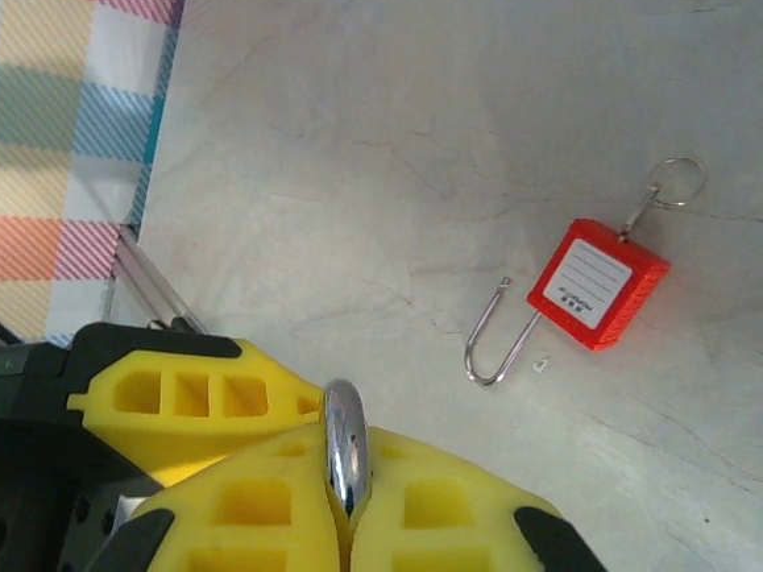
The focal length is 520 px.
> Is the shackle positioned on the right or on the left of the red padlock, as seen in the image?
left
> What vertical direction in the picture is the red padlock from the shackle, up or down?
up
> Seen from the camera, does the red padlock appear closer or farther than the shackle?
farther
